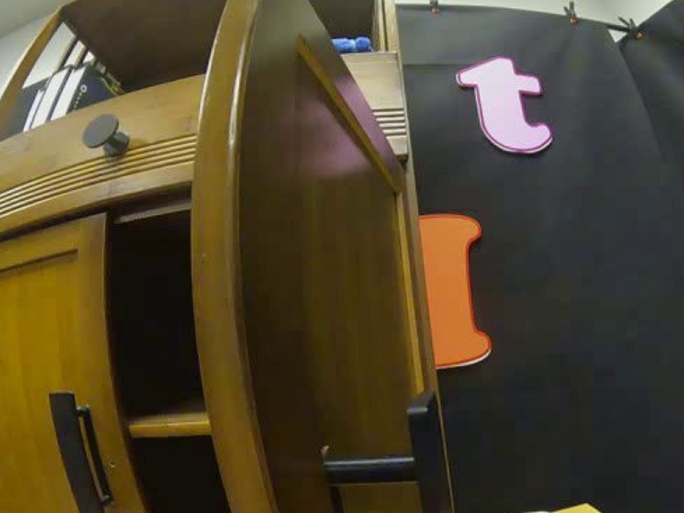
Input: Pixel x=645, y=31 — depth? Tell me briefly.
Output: Maybe 85.0cm.
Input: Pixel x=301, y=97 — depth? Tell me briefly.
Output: Maybe 18.1cm.
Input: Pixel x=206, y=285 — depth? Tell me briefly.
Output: Maybe 11.9cm.
